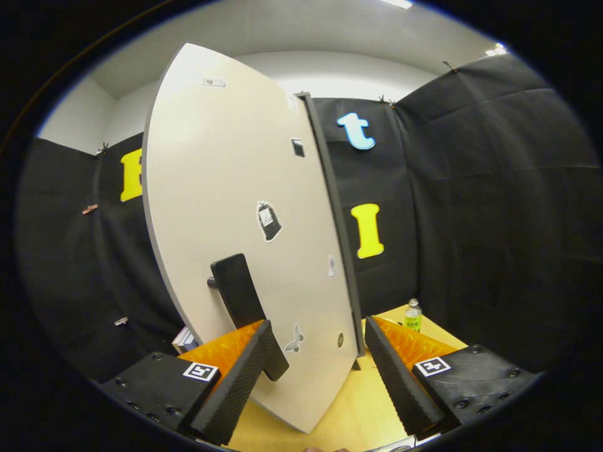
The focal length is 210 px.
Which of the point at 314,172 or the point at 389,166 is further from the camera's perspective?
the point at 389,166

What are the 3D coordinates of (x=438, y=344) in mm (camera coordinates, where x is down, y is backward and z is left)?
(78, -79, -77)

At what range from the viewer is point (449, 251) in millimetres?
868

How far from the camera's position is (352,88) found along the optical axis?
1.042 meters

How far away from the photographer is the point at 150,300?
2.651ft

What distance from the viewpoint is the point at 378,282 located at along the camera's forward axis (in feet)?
3.395

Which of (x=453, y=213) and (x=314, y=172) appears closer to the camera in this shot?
(x=314, y=172)

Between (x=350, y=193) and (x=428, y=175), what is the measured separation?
45.5 cm

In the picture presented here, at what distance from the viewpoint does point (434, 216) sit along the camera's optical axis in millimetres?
943

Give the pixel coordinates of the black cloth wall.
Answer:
(505, 207)

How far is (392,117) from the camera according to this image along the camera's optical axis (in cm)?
103.1

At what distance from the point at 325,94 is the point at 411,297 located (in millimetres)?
1539

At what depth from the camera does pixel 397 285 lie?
105.5 centimetres

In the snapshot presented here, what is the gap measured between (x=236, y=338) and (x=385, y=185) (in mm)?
1089

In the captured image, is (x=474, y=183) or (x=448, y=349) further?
(x=474, y=183)

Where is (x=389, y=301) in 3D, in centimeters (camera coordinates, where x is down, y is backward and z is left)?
(50.4, -105.4, -51.3)

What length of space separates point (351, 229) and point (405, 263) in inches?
16.38

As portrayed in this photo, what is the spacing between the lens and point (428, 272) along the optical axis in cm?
99.7

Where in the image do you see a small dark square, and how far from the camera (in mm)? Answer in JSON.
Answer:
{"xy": [297, 147], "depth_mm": 343}
